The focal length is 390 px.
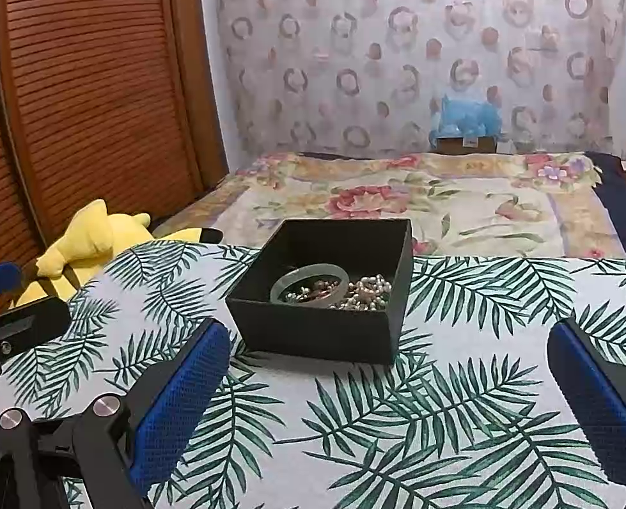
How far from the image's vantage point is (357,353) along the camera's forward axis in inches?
11.34

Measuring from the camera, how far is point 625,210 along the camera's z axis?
0.866 metres

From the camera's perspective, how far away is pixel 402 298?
316 millimetres

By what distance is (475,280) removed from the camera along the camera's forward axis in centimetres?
34.4

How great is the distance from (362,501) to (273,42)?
2.313 metres

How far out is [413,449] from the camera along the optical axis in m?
0.222

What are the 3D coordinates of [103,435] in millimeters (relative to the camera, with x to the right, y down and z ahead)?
(-46, 38, 68)

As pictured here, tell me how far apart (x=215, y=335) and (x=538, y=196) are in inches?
46.82

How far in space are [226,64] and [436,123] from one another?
4.415 ft

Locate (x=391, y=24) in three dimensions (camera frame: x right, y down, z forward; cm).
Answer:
(37.1, -120.6, 179.1)

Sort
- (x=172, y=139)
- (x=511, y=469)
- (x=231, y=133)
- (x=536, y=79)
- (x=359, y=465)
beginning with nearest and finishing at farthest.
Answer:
(x=511, y=469) < (x=359, y=465) < (x=172, y=139) < (x=536, y=79) < (x=231, y=133)

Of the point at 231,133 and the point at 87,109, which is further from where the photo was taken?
the point at 231,133

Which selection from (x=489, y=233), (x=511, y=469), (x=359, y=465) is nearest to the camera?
(x=511, y=469)

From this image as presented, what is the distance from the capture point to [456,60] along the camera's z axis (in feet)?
5.850

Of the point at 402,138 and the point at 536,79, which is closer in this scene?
the point at 536,79

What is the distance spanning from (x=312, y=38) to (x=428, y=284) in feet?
6.649

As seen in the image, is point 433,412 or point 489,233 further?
point 489,233

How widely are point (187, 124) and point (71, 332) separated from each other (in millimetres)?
1188

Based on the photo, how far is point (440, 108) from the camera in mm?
1936

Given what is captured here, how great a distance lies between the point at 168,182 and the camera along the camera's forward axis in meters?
1.353

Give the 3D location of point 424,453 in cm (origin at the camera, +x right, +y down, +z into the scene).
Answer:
(6.3, 12.6, 21.8)

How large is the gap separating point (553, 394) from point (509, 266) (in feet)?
0.507

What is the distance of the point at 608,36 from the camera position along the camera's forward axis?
134.3cm
